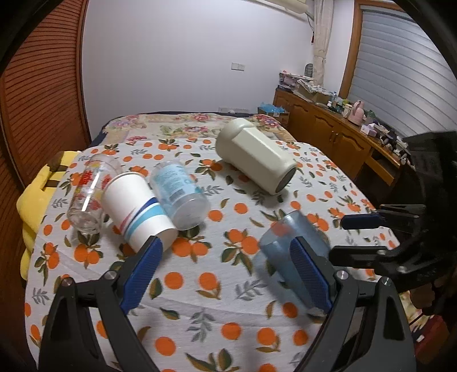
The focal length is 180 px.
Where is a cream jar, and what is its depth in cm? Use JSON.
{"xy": [256, 159], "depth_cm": 26.8}
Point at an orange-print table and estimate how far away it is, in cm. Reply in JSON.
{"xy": [200, 283], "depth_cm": 16.8}
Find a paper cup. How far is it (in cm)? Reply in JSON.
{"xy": [137, 210], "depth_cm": 15.9}
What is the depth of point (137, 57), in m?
1.333
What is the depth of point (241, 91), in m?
2.005
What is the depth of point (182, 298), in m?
0.152
